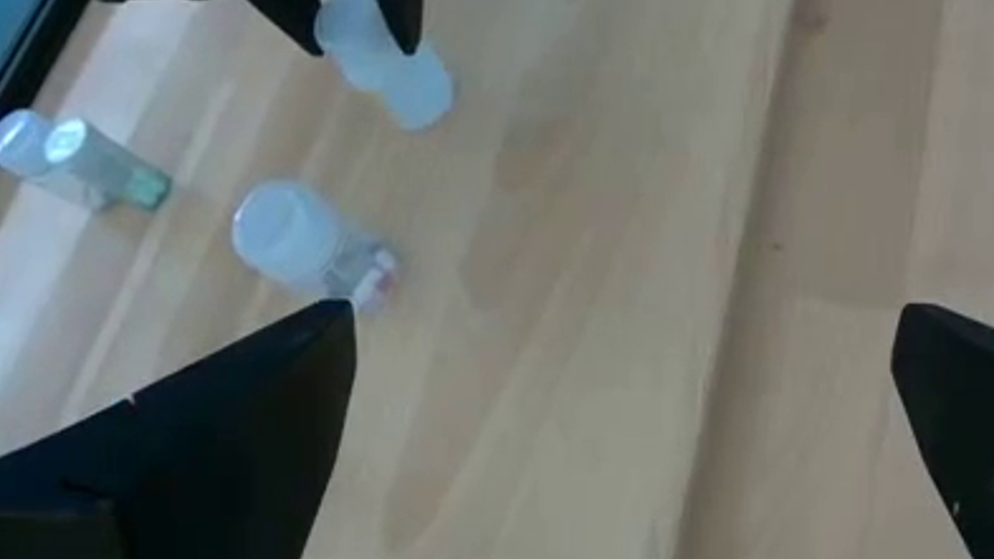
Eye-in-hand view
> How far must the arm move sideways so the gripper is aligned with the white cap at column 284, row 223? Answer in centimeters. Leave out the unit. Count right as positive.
-10.0
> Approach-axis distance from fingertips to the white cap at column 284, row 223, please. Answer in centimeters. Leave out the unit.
16.3
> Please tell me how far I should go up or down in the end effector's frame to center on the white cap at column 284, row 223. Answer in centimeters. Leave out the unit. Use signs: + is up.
-4.4
